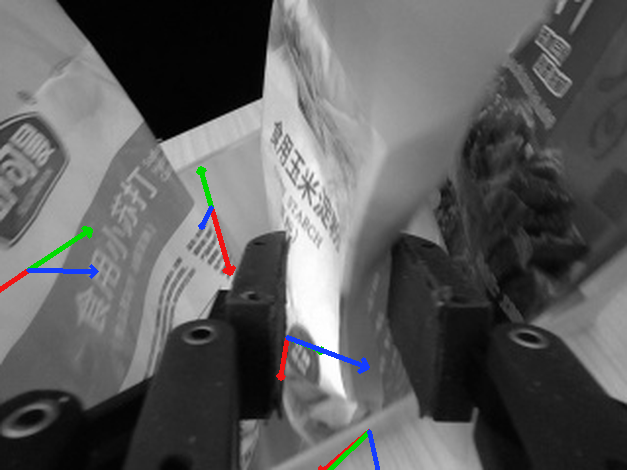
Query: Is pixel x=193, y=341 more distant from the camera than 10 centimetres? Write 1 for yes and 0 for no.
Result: 0
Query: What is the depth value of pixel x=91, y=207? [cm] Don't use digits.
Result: Fourteen centimetres
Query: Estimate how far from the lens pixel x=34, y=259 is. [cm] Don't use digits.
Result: Eleven centimetres
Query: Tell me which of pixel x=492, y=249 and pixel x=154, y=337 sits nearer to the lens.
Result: Pixel x=154, y=337
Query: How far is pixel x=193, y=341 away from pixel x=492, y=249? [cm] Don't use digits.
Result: Sixteen centimetres
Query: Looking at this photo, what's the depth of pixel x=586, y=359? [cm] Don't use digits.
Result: Twenty-one centimetres
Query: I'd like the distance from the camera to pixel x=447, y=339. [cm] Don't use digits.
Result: Seven centimetres
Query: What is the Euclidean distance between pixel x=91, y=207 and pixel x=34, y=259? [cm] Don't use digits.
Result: Three centimetres
